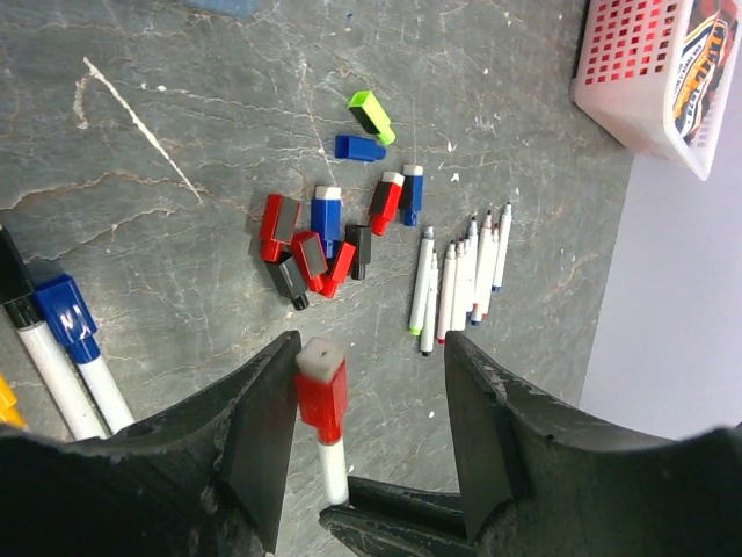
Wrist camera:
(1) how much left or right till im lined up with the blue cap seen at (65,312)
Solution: 11.2 cm left
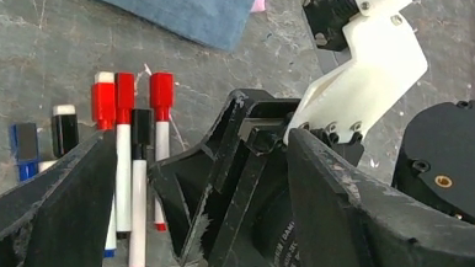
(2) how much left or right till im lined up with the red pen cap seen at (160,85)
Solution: 2.9 cm left
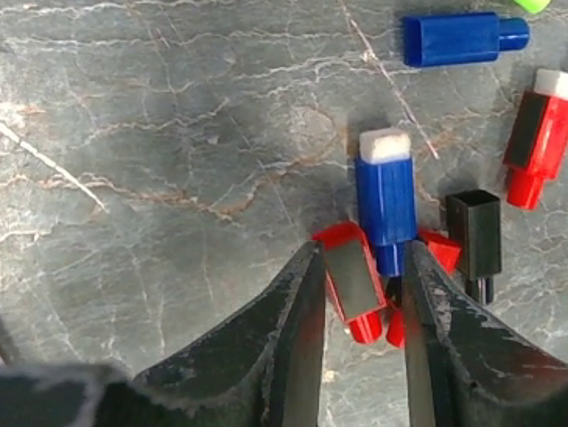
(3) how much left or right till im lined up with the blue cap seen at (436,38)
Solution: 1.9 cm right
